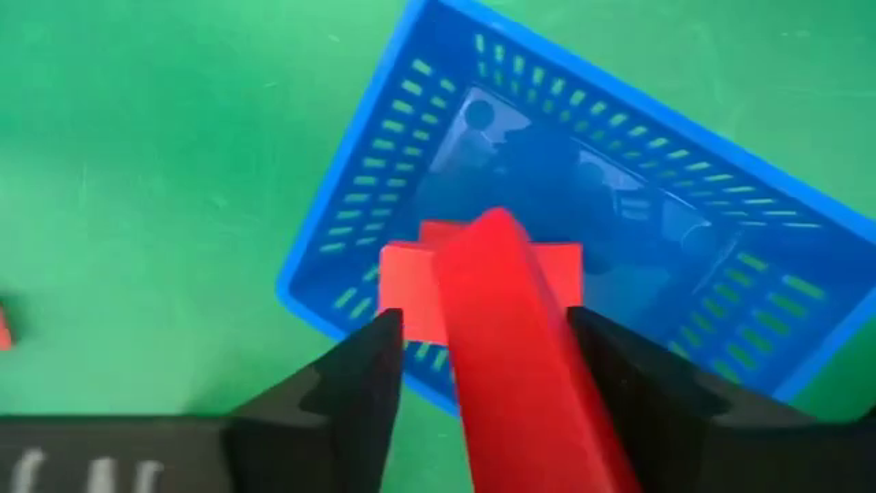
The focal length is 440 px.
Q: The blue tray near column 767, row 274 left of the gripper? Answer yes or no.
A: no
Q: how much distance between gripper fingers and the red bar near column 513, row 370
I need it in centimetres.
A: 2.9
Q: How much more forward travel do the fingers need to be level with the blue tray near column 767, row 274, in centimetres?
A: 4.1
